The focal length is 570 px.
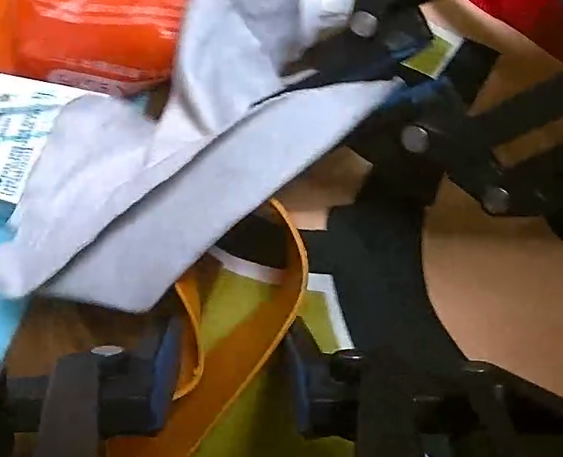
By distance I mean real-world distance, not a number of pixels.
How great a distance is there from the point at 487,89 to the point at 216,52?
123 millimetres

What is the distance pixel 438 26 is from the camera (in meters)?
0.238

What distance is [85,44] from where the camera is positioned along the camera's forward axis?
0.194 m

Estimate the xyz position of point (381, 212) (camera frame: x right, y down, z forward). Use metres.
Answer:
(0.034, -0.005, 0.194)

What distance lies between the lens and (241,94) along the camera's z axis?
165mm

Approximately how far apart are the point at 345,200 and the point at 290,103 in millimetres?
50

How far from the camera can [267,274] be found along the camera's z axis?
0.604 ft

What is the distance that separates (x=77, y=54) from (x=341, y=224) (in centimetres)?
11.7

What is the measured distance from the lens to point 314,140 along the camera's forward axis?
15.7 cm

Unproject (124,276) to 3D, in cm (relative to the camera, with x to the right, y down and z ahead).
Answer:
(-4.3, 1.4, 15.3)

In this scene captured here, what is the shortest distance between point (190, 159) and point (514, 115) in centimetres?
9.3

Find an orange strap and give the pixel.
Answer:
(224, 400)

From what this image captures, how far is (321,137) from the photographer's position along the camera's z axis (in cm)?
15.8

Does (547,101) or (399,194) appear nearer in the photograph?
(547,101)

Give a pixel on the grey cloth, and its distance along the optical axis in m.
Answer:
[148,195], 0.152 m

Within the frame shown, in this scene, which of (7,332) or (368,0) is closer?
(368,0)

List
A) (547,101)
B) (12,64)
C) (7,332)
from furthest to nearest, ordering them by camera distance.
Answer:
(12,64)
(7,332)
(547,101)

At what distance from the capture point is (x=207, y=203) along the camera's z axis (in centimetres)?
15.2

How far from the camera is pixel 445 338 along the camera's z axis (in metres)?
0.180
